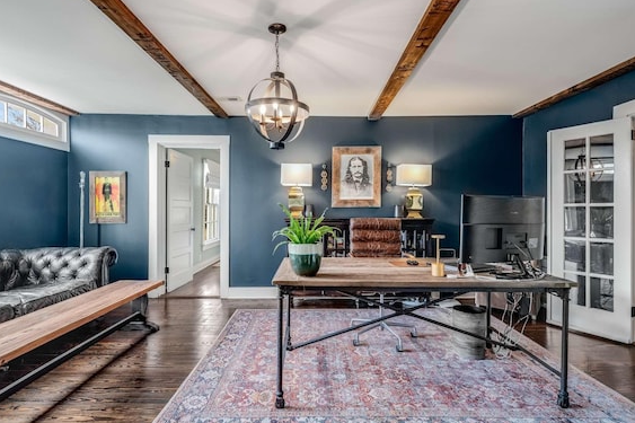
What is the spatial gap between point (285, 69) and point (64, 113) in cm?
328

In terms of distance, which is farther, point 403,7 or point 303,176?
point 303,176

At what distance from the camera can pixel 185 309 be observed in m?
4.04

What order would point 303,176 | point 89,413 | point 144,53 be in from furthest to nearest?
point 303,176
point 144,53
point 89,413

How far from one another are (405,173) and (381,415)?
2.99 m

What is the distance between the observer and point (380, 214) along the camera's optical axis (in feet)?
15.3

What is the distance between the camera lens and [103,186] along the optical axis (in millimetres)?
4598

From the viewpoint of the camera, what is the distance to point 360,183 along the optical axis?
15.2 ft

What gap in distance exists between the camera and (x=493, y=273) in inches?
87.3

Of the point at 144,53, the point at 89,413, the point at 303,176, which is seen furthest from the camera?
the point at 303,176

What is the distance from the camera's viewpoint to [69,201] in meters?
4.60

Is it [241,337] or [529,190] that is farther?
[529,190]

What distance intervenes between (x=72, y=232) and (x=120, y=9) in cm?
360

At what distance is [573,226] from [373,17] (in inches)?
117

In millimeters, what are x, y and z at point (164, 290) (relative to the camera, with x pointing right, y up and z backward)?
(-2154, -1105, -4802)

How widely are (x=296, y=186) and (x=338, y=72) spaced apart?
67.4 inches

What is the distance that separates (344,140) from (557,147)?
2.42 meters

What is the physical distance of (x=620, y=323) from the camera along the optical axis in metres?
3.11

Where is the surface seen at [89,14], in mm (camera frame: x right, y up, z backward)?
(-1484, 1286, -2219)

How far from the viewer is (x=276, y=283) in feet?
6.52

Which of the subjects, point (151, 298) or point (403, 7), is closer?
point (403, 7)

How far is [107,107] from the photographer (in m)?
4.34

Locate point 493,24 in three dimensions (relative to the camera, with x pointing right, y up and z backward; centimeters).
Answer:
(118, 126, -232)
